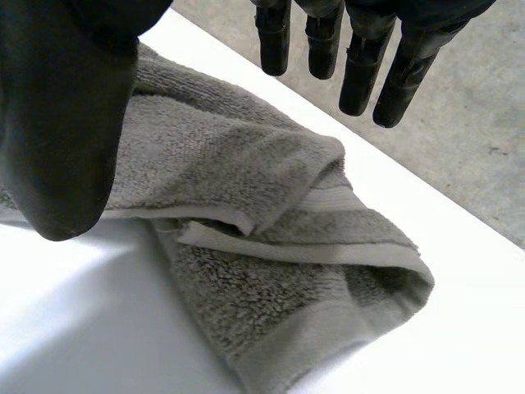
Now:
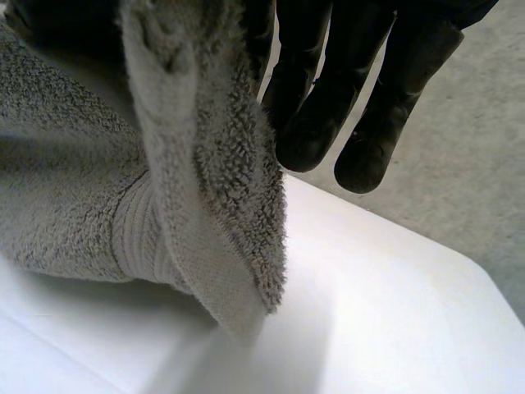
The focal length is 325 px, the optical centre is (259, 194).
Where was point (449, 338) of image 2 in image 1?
out of view
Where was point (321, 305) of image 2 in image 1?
hidden
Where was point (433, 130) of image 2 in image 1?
out of view
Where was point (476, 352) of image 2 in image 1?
out of view
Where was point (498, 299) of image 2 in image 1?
out of view
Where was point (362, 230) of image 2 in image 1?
[450, 220]
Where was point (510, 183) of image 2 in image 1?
out of view
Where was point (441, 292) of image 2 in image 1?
out of view
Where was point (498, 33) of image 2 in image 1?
out of view
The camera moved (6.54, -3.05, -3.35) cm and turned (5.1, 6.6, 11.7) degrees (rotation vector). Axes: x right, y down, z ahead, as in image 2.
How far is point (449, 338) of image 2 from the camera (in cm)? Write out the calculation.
Match in image 1: out of view, so can't triangulate
Depth ≈ 34.6 cm
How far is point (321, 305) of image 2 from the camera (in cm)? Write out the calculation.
Match in image 1: hidden, so can't triangulate
Depth ≈ 32.4 cm
